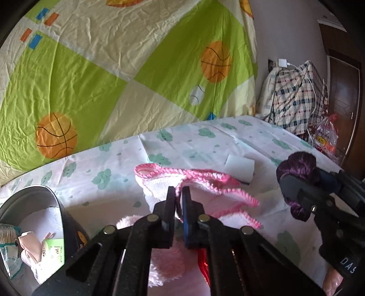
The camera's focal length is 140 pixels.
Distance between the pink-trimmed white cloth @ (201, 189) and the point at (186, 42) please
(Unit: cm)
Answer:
Approximately 41.3 cm.
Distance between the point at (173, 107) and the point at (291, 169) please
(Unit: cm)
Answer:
Approximately 39.1 cm.
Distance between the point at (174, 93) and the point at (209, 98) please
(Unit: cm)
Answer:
Approximately 12.9 cm.
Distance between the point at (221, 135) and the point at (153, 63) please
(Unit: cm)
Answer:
Approximately 28.1 cm.
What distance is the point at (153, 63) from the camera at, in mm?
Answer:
Approximately 313 mm.
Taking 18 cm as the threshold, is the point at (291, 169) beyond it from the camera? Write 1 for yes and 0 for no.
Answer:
0
